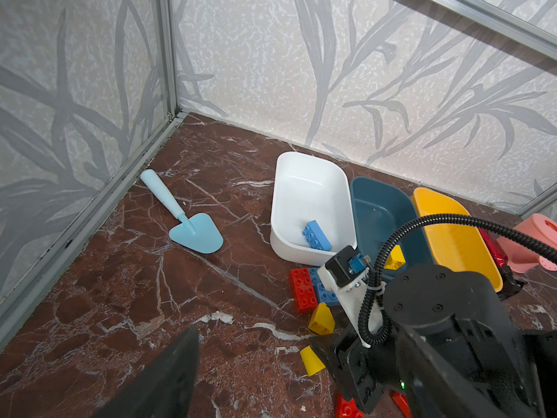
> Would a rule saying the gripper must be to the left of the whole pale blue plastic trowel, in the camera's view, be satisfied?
No.
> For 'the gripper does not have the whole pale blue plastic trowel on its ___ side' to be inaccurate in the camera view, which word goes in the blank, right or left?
Left.
